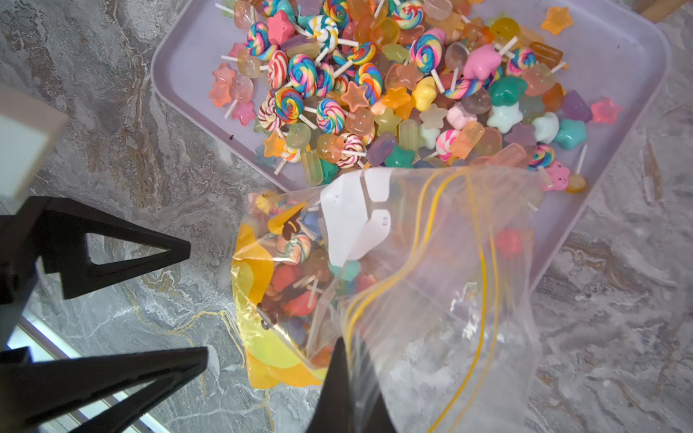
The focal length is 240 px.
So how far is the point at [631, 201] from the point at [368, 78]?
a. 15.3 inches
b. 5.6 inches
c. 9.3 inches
c

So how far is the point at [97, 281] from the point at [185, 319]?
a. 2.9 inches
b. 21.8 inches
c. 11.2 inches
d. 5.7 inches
a

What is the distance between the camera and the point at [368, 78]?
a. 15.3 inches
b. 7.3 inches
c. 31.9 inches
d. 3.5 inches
b

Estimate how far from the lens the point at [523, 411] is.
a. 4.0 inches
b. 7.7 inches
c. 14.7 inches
b

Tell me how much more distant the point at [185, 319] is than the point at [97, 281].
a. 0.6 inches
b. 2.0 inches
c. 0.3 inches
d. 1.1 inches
b

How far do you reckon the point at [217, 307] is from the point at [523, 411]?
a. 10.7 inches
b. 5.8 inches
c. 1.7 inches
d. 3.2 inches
a

